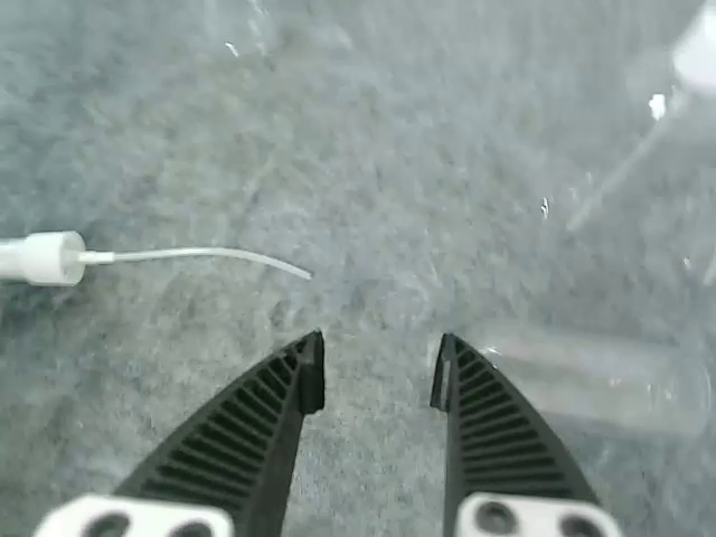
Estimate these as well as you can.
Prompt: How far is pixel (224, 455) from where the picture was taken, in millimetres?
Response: 91 mm.

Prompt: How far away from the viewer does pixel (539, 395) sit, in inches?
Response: Around 8.7 in.

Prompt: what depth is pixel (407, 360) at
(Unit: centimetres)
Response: Its depth is about 22.6 cm.

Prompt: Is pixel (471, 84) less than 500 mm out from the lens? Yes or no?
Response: yes

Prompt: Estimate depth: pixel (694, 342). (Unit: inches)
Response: 9.0 in from the camera.

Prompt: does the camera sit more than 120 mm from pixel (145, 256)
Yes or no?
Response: yes

